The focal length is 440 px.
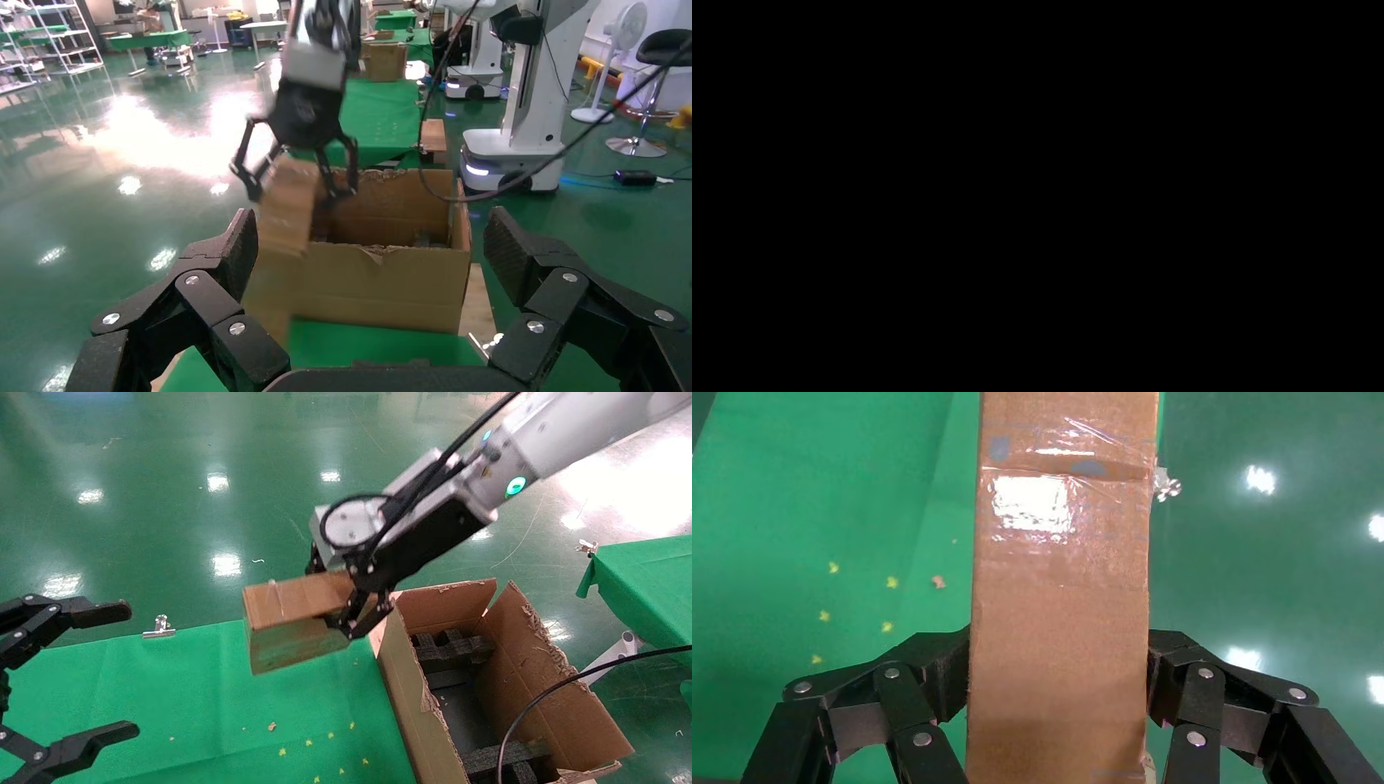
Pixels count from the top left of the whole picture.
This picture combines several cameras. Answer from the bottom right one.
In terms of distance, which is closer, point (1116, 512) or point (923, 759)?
point (923, 759)

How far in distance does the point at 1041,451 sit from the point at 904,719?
3.09 inches

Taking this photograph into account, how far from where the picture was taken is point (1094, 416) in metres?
0.123

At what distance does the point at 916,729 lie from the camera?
3.49 inches

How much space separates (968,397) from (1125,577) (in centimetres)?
43.9

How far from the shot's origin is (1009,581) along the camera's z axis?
0.121 m

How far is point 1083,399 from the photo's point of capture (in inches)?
4.86

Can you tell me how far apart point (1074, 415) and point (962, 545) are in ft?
1.134

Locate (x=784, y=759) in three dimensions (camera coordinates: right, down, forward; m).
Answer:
(-0.048, 0.033, 0.080)

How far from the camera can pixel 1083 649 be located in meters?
0.123

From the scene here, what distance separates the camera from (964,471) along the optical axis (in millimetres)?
476

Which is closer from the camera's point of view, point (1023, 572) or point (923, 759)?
point (923, 759)

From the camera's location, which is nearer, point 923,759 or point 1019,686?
point 923,759

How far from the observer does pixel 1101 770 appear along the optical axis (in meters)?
0.122

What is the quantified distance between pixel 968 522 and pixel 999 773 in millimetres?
370

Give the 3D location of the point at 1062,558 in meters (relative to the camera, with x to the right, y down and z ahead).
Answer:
(0.007, -0.008, 0.123)

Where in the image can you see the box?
[1061,585]

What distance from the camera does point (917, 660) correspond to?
0.117m
